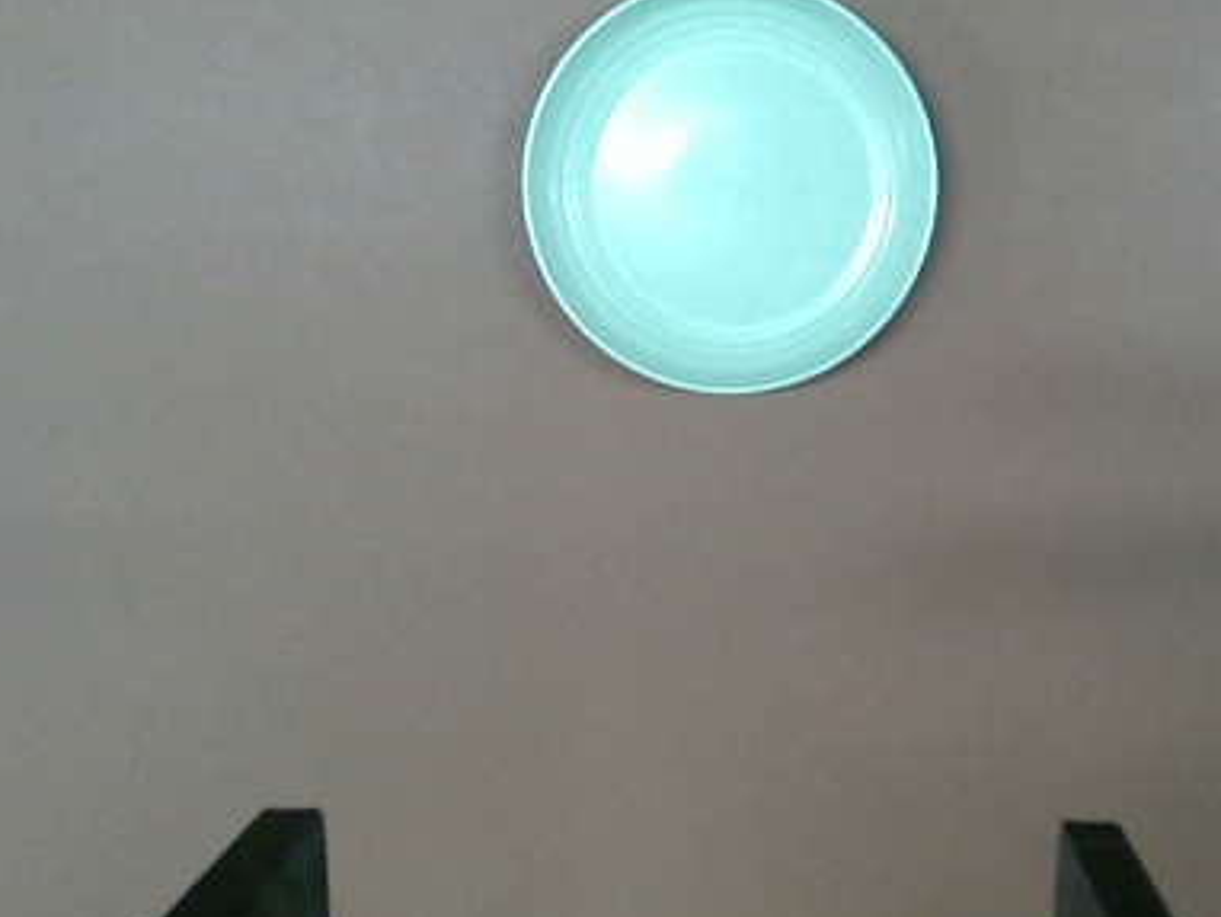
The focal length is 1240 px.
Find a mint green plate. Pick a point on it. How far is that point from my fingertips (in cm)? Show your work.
Where the fingertips would meet: at (696, 881), depth: about 16.4 cm
Mint green plate: at (733, 183), depth: about 61.5 cm
Ahead = object depth - fingertip depth = 61.5 - 16.4 = 45.1 cm
Right of the fingertips: about -1.0 cm
Down from the fingertips: about -17.6 cm
Distance = sqrt(ahead^2 + right^2 + down^2) = sqrt(45.1^2 + (-1.0)^2 + (-17.6)^2) = 48.4 cm
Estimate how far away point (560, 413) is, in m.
0.64
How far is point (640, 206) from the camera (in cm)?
61.7
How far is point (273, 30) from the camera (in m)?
0.61
